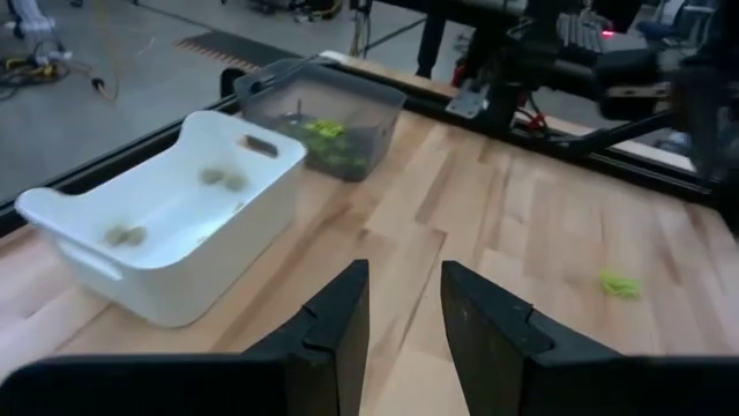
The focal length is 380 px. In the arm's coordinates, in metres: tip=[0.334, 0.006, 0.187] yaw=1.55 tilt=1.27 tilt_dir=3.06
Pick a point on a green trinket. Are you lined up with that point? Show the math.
Green trinket: at (618, 284)
Spot straight below the gripper: below the image
Error right in the image ≈ 0.290 m
Error up in the image ≈ 0.193 m
Image right, in the arm's axes = (cos(yaw), sin(yaw)) = (cos(1.55), sin(1.55)) = (0.021, 1.000)
Image up, in the arm's axes = (-sin(yaw), cos(yaw)) = (-1.000, 0.021)
Move = error right × image right + error up × image up = 0.290 × (0.021, 1.000) + 0.193 × (-1.000, 0.021) = (-0.187, 0.294) m
Target = tip + move = (0.334, 0.006) + (-0.187, 0.294) = (0.147, 0.300) m
Length of the move = √((-0.187)² + 0.294²) = 0.348 m
Lined up (within 0.02 m)? 0.348 ≥ 0.02, so no
